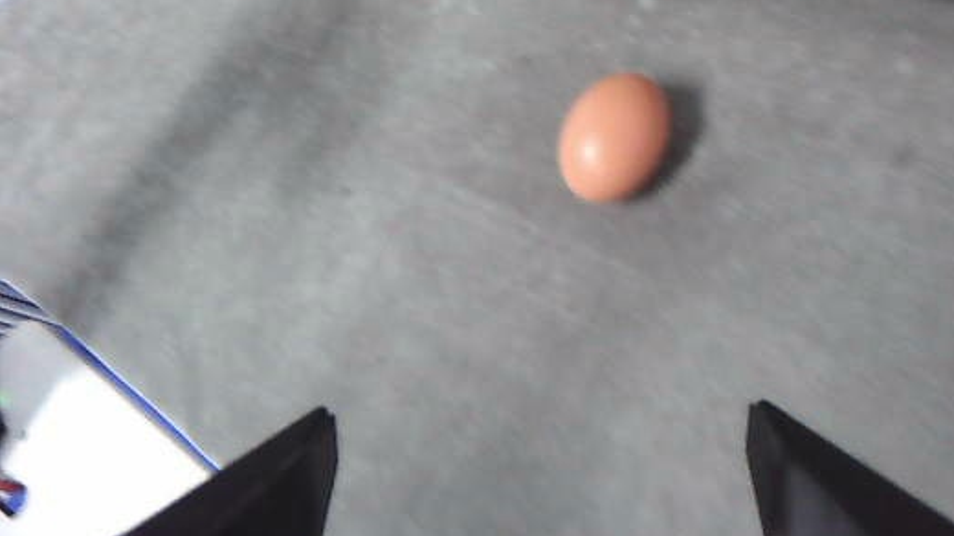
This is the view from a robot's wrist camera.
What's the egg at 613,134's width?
4.6 centimetres.
